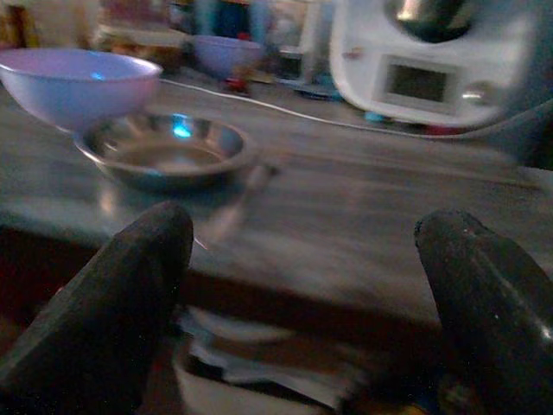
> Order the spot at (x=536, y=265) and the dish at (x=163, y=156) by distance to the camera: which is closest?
The spot at (x=536, y=265)
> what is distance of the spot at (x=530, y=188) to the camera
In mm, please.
~390 millimetres
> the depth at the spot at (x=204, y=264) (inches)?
~8.2 inches
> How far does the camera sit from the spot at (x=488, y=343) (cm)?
~6.9 centimetres
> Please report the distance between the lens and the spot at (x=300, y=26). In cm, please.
~71.1 centimetres
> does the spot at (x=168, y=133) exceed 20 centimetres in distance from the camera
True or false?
True
